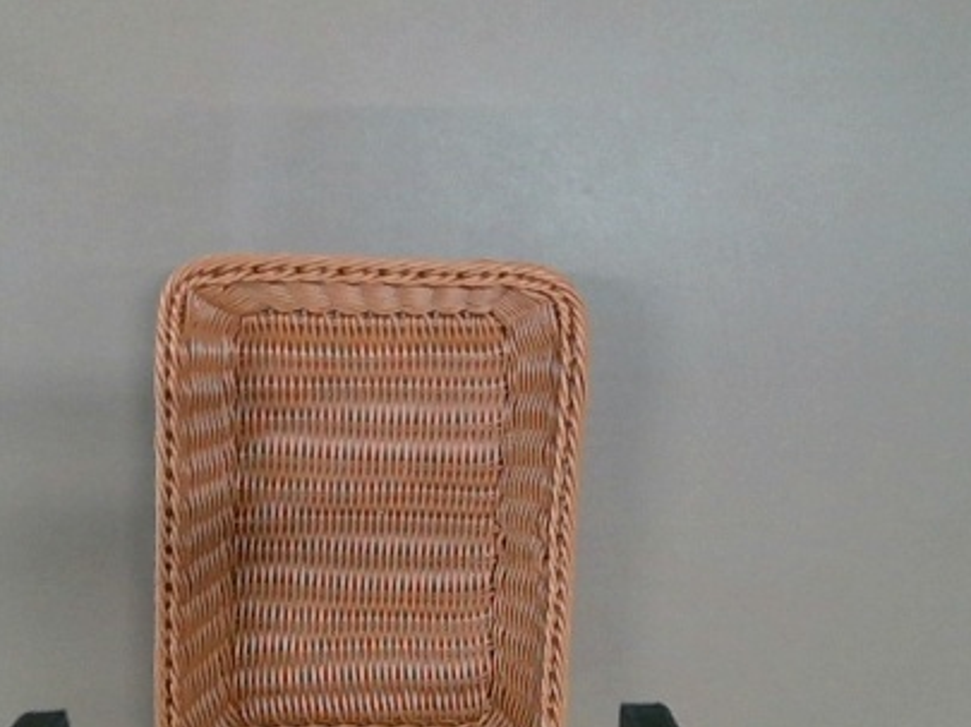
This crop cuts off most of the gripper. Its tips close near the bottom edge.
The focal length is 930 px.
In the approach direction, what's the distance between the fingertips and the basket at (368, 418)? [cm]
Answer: about 42.3 cm
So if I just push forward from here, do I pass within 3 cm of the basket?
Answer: yes
